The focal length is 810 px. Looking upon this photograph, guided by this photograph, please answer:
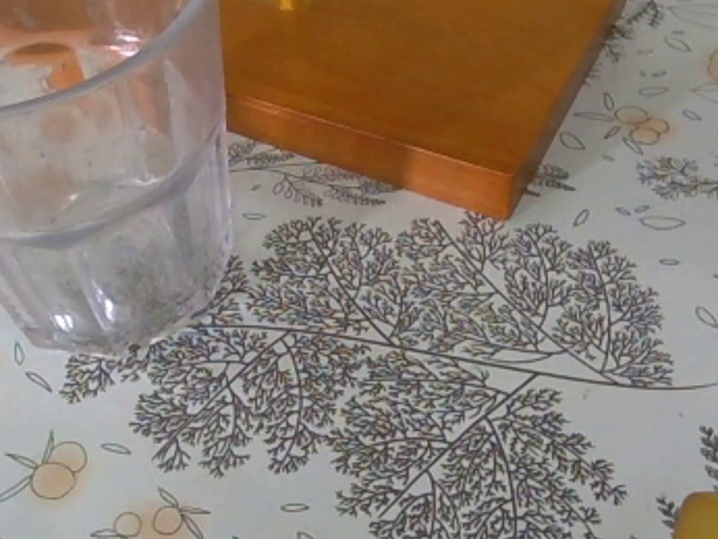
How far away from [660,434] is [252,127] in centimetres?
14.6

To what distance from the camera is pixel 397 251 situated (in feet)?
0.754

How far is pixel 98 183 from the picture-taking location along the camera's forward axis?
0.514 feet

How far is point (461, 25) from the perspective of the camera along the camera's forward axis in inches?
10.55

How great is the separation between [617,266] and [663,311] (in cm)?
1.7

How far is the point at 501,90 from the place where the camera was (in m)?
0.247

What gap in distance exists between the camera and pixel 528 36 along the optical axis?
262 mm

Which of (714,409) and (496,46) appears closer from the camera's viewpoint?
(714,409)

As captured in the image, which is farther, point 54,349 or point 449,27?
point 449,27

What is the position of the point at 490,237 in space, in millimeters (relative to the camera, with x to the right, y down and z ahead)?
(36, -9, 232)

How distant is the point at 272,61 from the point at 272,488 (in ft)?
0.457

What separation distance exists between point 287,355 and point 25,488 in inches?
2.79

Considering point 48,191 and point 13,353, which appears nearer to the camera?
point 48,191

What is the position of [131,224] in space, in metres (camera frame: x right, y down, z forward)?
(-0.050, -0.010, 0.173)

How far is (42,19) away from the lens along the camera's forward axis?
0.197 metres

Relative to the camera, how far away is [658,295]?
219mm

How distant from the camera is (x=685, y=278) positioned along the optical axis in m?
0.222

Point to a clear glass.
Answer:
[36,119]
